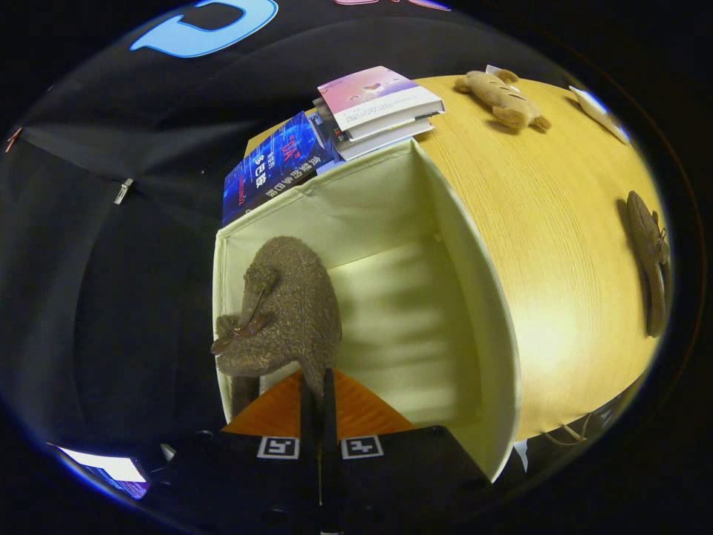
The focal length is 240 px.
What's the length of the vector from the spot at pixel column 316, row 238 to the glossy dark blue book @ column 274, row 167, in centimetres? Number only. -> 23.2
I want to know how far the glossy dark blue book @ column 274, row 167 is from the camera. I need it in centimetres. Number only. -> 37.8
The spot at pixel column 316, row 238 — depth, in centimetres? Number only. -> 25.0
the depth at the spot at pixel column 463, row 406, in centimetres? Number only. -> 21.6
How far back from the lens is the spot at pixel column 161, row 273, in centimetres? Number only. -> 62.9
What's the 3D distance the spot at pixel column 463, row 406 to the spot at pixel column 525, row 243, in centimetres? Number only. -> 23.4
